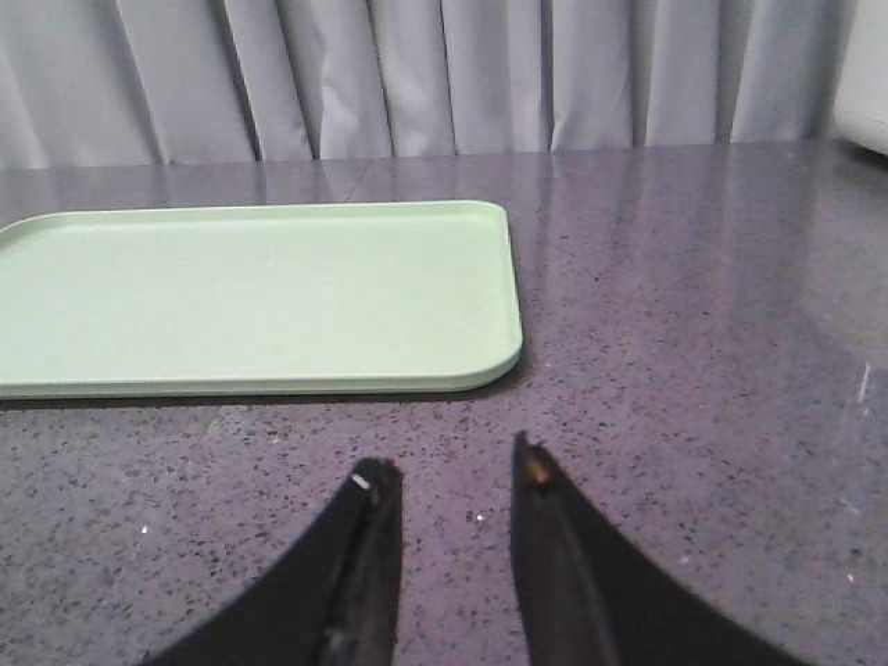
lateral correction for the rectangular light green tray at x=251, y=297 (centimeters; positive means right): -11.6
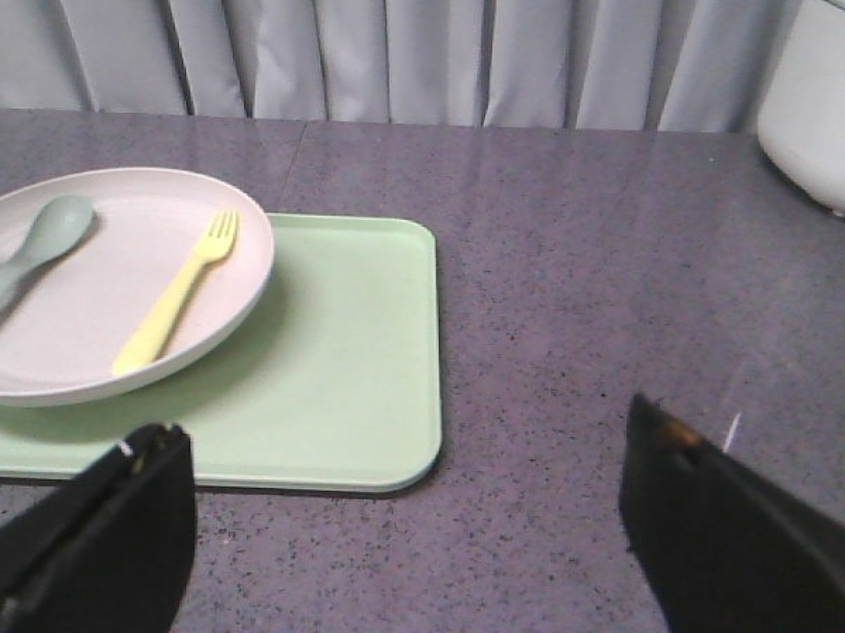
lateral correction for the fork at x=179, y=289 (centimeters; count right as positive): -15.1
